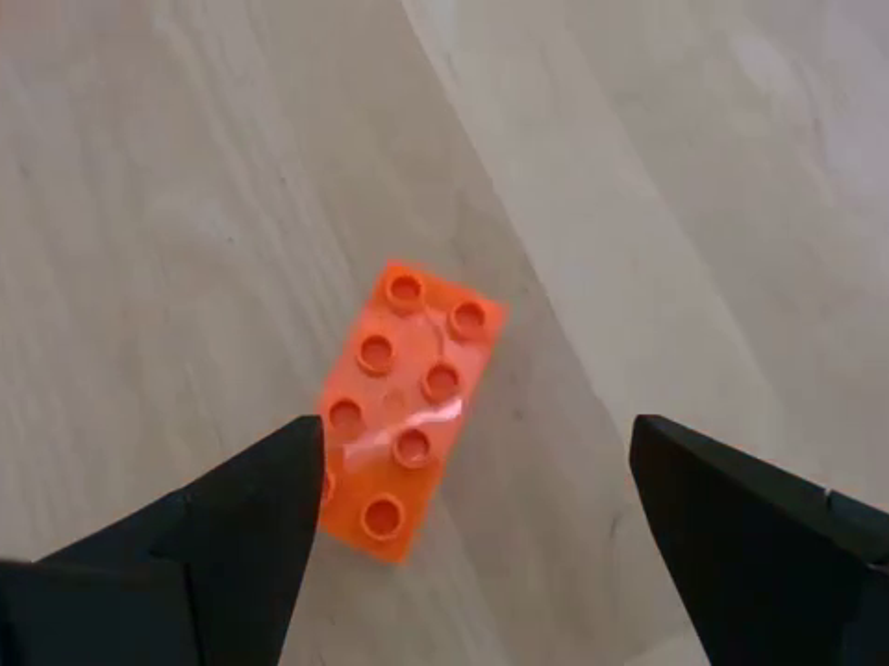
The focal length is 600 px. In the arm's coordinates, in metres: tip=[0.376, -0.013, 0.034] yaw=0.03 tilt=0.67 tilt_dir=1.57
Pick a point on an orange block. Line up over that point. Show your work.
Orange block: at (402, 382)
Going straight down, the gripper lands at: (458, 461)
Offset right in the picture ≈ -0.015 m
Offset up in the picture ≈ 0.016 m
Picture right, in the arm's axes = (cos(yaw), sin(yaw)) = (cos(0.03), sin(0.03)) = (1.000, 0.030)
Picture up, in the arm's axes = (-sin(yaw), cos(yaw)) = (-0.030, 1.000)
Move = offset right × picture right + offset up × picture up = -0.015 × (1.000, 0.030) + 0.016 × (-0.030, 1.000) = (-0.015, 0.016) m
New position = tip + move = (0.376, -0.013) + (-0.015, 0.016) = (0.361, 0.003) m
Distance to move = √((-0.015)² + 0.016²) = 0.022 m
Lined up before moving (within 0.02 m)? 0.022 ≥ 0.02, so no
